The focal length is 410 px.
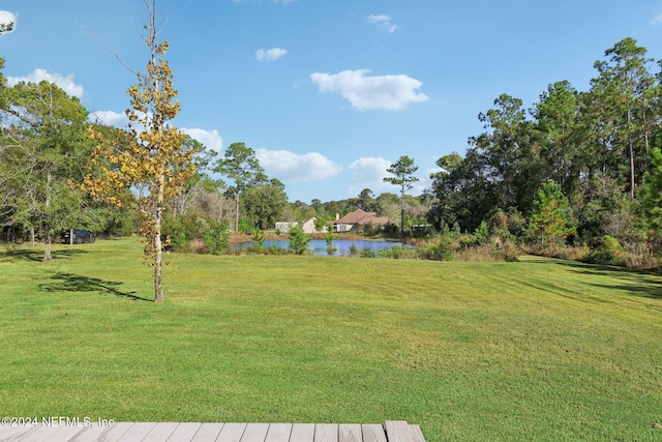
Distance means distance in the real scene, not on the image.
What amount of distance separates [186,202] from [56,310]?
46332 millimetres

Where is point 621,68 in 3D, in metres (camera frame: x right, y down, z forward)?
(21.75, -11.40, 30.80)

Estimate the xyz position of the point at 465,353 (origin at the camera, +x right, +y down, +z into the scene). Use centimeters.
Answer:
(168, 165, 512)

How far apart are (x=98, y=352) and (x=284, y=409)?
2770 millimetres

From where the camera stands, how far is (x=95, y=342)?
17.4ft

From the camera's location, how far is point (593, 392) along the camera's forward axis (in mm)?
3992

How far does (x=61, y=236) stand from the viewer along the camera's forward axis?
3241cm

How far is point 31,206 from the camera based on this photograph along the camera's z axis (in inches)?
624

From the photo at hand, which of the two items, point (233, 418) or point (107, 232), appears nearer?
point (233, 418)

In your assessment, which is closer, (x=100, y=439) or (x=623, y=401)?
(x=100, y=439)

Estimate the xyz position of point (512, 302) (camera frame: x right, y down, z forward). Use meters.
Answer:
(3.97, 1.79, 8.98)

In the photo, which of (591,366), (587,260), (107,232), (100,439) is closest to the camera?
(100,439)

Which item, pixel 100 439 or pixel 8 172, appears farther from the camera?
pixel 8 172

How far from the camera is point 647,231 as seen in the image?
56.7ft

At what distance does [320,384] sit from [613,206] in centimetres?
2806

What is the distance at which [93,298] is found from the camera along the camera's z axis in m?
8.41

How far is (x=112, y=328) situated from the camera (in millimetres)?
6008

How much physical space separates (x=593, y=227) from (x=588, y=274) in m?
13.7

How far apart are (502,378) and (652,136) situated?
36.6m

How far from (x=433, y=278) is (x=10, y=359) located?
10.9 meters

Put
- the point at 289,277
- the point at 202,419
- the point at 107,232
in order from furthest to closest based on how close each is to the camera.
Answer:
1. the point at 107,232
2. the point at 289,277
3. the point at 202,419

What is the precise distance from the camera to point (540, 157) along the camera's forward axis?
37.0 metres

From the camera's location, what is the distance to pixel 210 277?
1260cm
